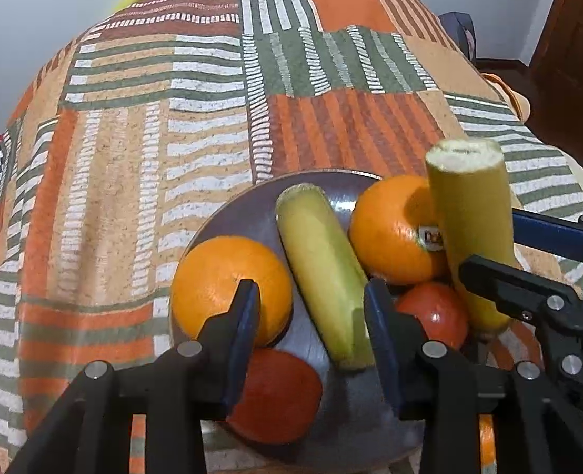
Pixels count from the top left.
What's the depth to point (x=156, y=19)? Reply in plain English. It's 0.304 meters away.
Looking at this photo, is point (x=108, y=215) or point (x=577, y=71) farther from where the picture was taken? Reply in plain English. Point (x=577, y=71) is farther.
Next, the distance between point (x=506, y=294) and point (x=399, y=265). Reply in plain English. I get 0.068 meters.
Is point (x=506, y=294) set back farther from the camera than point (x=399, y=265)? nope
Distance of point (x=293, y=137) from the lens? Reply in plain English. Depth: 0.267 meters.
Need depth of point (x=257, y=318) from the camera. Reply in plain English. Its depth is about 0.113 meters.
